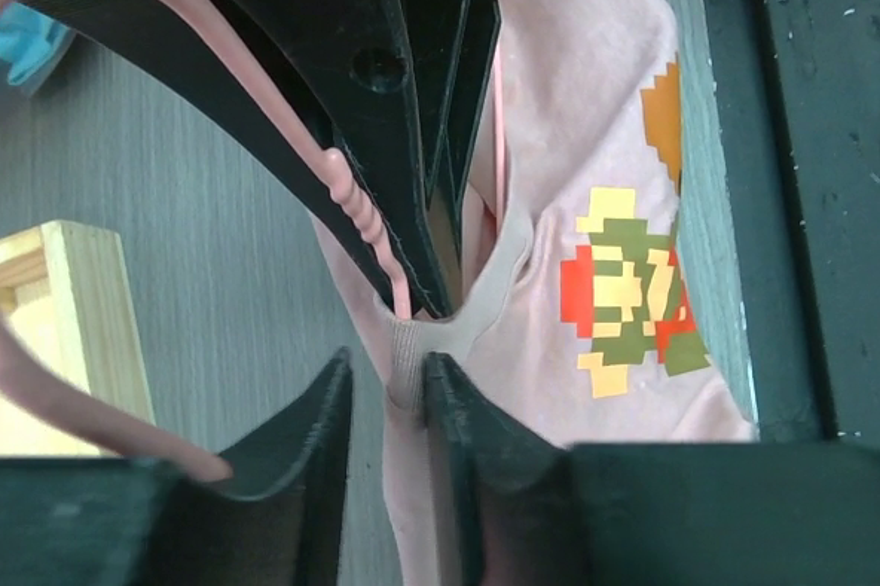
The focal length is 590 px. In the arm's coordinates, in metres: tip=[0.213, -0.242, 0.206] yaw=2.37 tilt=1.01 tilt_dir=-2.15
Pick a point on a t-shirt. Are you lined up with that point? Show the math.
T-shirt: pixel (574, 332)
Spot straight below the gripper: (395, 363)
Offset right in the image: about 0.043 m
Offset up in the image: about 0.011 m
Image right, in the arm's axes = (cos(yaw), sin(yaw)) = (cos(2.37), sin(2.37)) = (-0.717, 0.697)
Image up, in the arm's axes = (-sin(yaw), cos(yaw)) = (-0.697, -0.717)
Move = offset right * image right + offset up * image up = 0.043 * (-0.717, 0.697) + 0.011 * (-0.697, -0.717) = (-0.038, 0.022) m
Target = tip + move = (0.213, -0.242) + (-0.038, 0.022) = (0.175, -0.220) m
Distance to move = sqrt((-0.038)^2 + 0.022^2) = 0.044 m
Lined up (within 0.02 m)? 0.044 >= 0.02, so no
